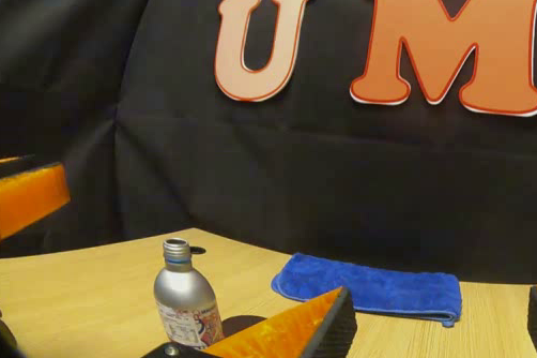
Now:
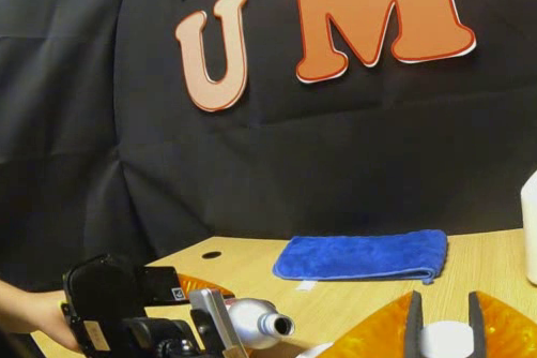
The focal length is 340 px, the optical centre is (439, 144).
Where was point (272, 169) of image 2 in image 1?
[288, 179]
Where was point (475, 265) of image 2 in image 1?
[490, 315]
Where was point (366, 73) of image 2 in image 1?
[425, 109]
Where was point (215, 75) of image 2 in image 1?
[252, 63]
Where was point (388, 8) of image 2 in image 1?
[467, 50]
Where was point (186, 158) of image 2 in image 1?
[190, 140]
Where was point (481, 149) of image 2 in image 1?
[516, 206]
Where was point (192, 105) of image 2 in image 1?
[214, 86]
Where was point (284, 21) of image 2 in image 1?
[349, 30]
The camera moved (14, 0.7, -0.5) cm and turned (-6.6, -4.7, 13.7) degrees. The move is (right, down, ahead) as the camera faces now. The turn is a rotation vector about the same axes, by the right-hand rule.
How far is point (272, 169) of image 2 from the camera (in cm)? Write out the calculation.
Match in image 1: (288, 179)
Lens distortion: too large to triangulate
Estimated depth: about 73.6 cm
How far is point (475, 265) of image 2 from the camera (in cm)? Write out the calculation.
Match in image 1: (490, 315)
Lens distortion: too large to triangulate
Estimated depth: about 55.8 cm
